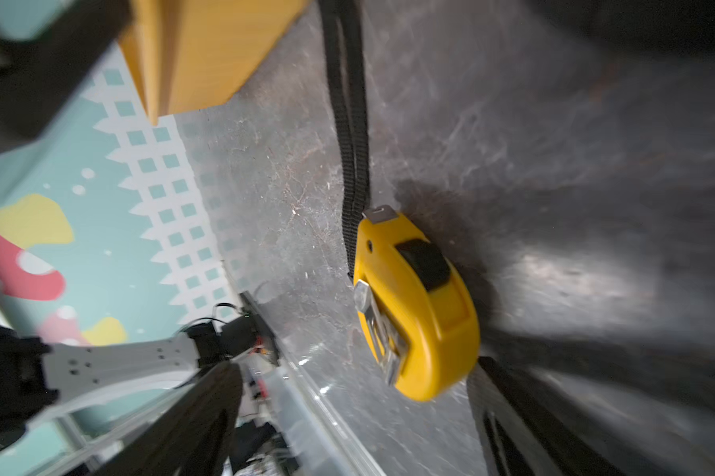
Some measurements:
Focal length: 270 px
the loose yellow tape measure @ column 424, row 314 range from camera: 7.0 centimeters
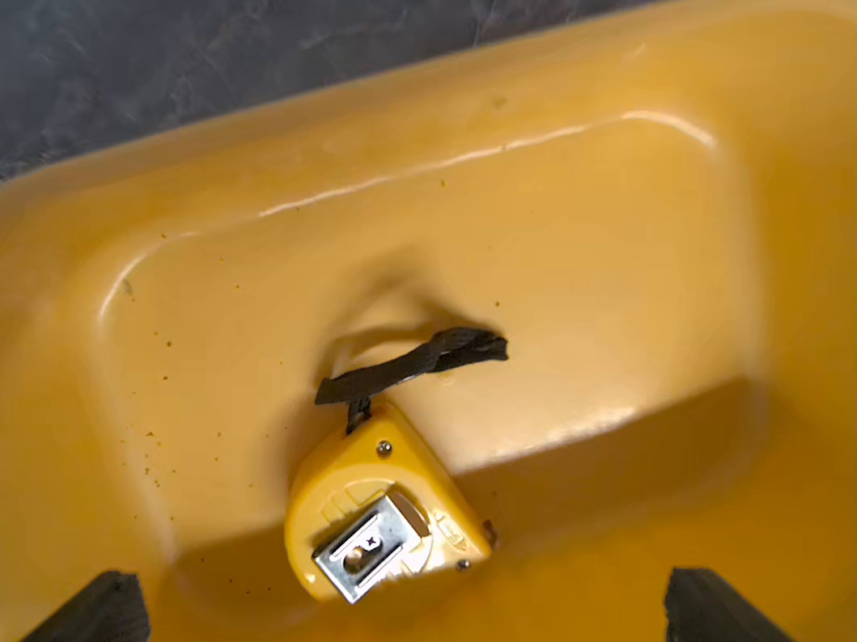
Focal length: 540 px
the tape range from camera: 16.2 centimeters
